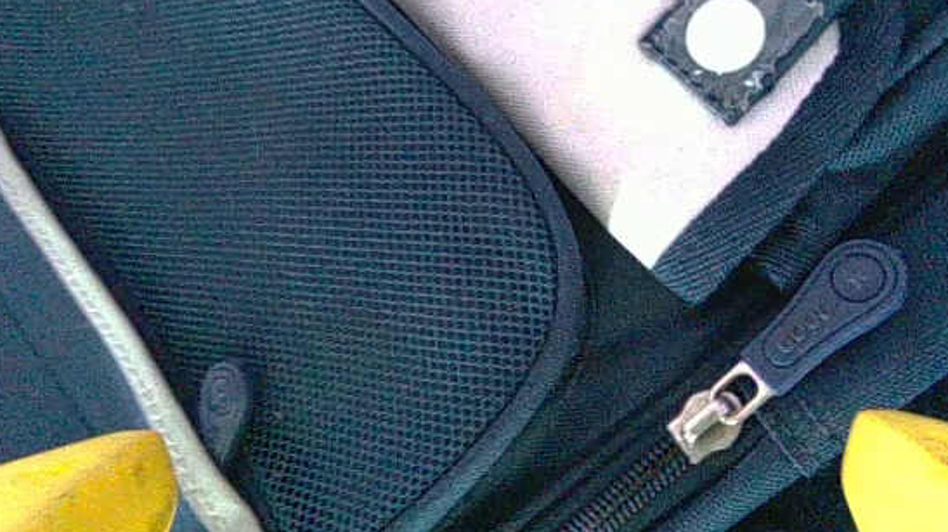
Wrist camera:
[request] Were the zipper seen at (853, 291) moved across to the gripper's other side, would it appear right of the gripper in the image?
A) yes B) no
[reply] B) no
[request] Would it be wrong to say the part of the navy fabric seen at (28, 383) is in the left half of the picture?
A) yes B) no
[reply] B) no
